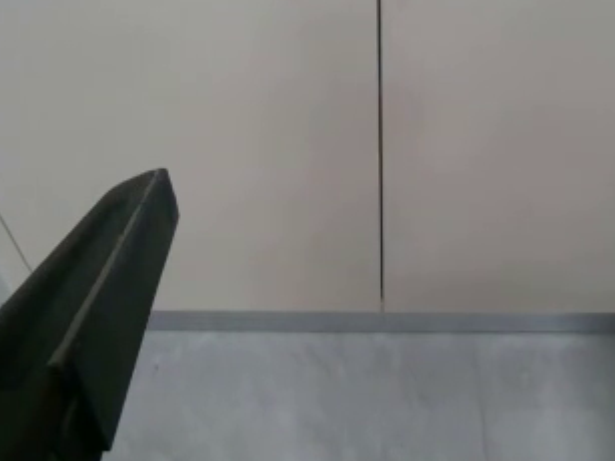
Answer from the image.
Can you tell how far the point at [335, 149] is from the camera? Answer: ~0.617 m
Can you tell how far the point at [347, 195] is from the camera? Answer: ~0.658 m
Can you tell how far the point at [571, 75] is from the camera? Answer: ~0.532 m
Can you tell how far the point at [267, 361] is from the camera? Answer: ~0.871 m
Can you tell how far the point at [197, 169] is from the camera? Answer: ~0.652 m
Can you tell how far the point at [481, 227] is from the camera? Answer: ~0.673 m
